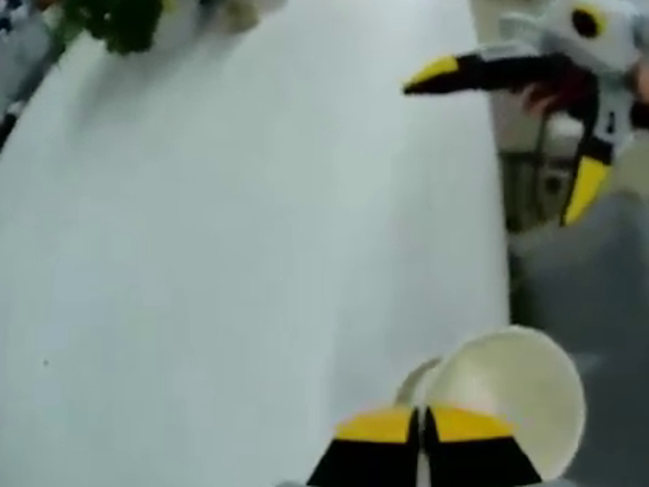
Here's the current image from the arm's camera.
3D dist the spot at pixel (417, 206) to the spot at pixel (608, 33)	25.3 cm
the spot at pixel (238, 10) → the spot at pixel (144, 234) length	40.9 cm
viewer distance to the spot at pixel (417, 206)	33.9 cm
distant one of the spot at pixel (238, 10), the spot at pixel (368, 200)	The spot at pixel (238, 10)
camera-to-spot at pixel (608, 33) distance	11.7 cm
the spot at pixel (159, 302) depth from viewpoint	32.8 cm
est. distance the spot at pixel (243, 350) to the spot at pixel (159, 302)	11.4 cm
